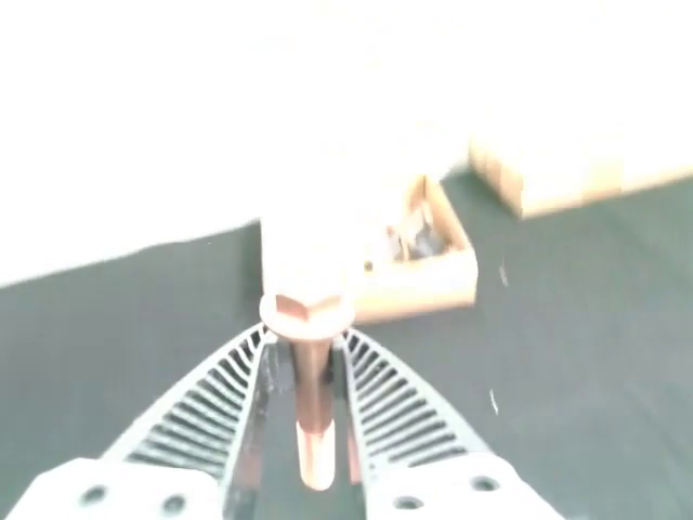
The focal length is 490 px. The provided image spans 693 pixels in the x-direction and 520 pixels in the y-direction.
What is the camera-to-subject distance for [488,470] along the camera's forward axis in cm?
7.7

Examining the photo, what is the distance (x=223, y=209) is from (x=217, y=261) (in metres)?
0.086

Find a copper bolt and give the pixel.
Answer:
(312, 424)

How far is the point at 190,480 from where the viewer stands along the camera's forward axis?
0.235ft

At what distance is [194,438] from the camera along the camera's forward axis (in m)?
0.084

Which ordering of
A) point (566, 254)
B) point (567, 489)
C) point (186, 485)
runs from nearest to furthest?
1. point (186, 485)
2. point (567, 489)
3. point (566, 254)

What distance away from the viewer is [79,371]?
0.337 meters

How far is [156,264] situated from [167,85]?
14.4 cm

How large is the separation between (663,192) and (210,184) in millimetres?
403

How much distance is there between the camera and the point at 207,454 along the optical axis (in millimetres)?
81

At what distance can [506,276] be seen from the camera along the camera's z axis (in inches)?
14.47

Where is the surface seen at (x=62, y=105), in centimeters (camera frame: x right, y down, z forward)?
(-21.0, -11.3, 37.8)

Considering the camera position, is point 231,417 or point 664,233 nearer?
point 231,417

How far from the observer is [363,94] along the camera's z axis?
450mm

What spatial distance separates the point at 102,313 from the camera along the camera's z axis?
36.9cm

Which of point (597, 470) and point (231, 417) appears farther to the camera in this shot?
point (597, 470)

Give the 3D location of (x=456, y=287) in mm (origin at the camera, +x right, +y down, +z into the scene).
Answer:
(85, 24, 349)

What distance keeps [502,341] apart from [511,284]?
0.053 metres
